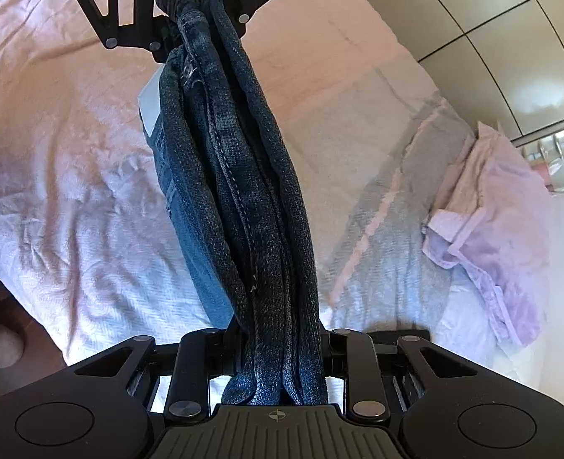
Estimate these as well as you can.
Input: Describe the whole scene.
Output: A dark denim garment hangs down the middle of the view, with black gripper parts at the bottom and more black jaws at the top. Behind it is a bed with rumpled pale bedding and a pillow on the right. A pale, panelled surface is visible in the upper right corner.
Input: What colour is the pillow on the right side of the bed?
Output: Pale pinkish lavender
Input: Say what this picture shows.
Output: A gripper's black jaws are at a piece of dark blue denim clothing hanging above a bed.
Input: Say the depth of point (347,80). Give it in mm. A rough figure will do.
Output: 767
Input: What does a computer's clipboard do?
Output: It temporarily holds copied or cut content so that it can be pasted elsewhere.
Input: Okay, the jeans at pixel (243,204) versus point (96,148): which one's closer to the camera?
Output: jeans at pixel (243,204)
